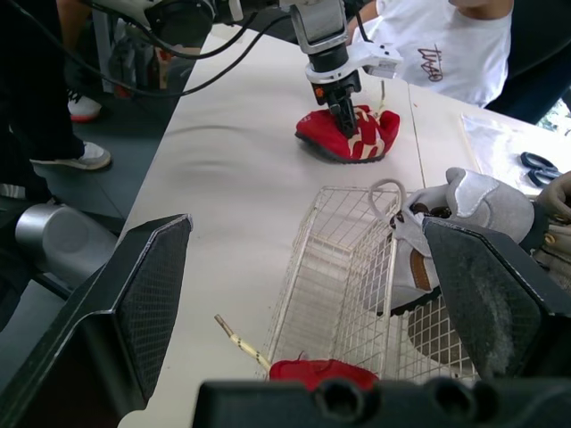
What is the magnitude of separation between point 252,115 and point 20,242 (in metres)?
0.327

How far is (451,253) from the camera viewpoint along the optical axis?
89mm

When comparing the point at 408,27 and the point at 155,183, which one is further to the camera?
the point at 408,27

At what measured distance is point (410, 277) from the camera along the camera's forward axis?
0.264 meters

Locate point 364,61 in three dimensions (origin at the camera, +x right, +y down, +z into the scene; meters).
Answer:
(0.086, -0.175, 0.397)

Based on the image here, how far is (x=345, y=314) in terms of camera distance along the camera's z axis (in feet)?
1.132

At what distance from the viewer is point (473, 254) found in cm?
7.8

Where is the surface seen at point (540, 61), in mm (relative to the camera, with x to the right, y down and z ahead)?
(568, -345, 783)

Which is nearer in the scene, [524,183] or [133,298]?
[133,298]

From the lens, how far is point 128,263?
0.067 meters

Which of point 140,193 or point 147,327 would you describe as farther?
point 140,193

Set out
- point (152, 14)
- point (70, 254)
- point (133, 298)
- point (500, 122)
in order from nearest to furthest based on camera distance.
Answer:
point (133, 298), point (152, 14), point (70, 254), point (500, 122)

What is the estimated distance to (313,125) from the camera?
0.439 meters

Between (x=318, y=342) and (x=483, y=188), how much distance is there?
7.77 inches

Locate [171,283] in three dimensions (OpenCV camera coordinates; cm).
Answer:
(-2.8, 1.7, 8.4)

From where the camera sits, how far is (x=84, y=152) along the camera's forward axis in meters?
1.080

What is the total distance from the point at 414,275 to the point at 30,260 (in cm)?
44.3

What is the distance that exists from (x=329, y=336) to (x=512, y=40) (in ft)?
2.766

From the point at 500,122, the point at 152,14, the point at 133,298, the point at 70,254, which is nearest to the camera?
the point at 133,298

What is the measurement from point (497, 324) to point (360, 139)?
398 millimetres

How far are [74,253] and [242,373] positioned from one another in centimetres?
28.5

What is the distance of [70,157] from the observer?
1055mm

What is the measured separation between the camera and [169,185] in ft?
1.268
